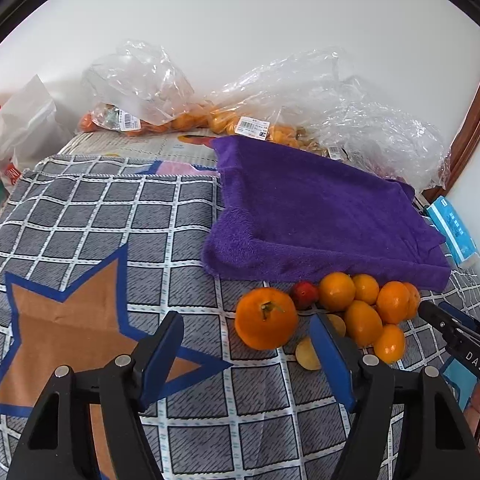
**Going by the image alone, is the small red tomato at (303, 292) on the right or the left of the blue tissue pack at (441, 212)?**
left

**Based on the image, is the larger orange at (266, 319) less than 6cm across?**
Yes

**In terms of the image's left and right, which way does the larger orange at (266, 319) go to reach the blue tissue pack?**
right

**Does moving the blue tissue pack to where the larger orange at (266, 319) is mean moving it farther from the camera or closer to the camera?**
closer

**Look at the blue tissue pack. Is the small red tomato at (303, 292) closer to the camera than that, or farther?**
closer

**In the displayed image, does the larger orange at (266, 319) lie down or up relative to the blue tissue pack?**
down

